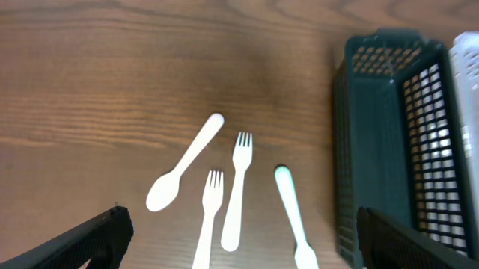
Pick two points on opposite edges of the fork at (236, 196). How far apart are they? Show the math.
True size ~ 16.2 cm
Edges: (229, 251), (245, 132)
Size in pixels = sqrt((245 - 229)**2 + (251 - 132)**2) = 120 px
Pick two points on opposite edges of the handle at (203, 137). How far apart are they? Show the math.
True size ~ 10.1 cm
Edges: (179, 172), (220, 114)
Size in pixels = sqrt((220 - 179)**2 + (172 - 114)**2) = 71 px
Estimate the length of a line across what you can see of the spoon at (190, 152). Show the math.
True size ~ 16.4 cm
Edges: (150, 210), (219, 113)
Size in pixels = sqrt((219 - 150)**2 + (210 - 113)**2) = 119 px
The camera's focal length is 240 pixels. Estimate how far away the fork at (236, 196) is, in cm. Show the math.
Depth = focal length * true size / size in pixels = 240 * 16.2 / 120 = 32.4 cm
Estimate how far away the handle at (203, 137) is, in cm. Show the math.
Depth = focal length * true size / size in pixels = 240 * 10.1 / 71 = 34.1 cm
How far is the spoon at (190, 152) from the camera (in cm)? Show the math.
Depth = focal length * true size / size in pixels = 240 * 16.4 / 119 = 33.1 cm
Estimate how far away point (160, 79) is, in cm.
37.3
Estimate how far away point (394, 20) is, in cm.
40.6
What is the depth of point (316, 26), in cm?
40.0
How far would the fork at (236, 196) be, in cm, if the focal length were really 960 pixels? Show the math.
Depth = focal length * true size / size in pixels = 960 * 16.2 / 120 = 129.6 cm
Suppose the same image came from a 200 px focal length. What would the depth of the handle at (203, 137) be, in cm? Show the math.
Depth = focal length * true size / size in pixels = 200 * 10.1 / 71 = 28.5 cm
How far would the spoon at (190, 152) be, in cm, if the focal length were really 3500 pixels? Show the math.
Depth = focal length * true size / size in pixels = 3500 * 16.4 / 119 = 482.4 cm
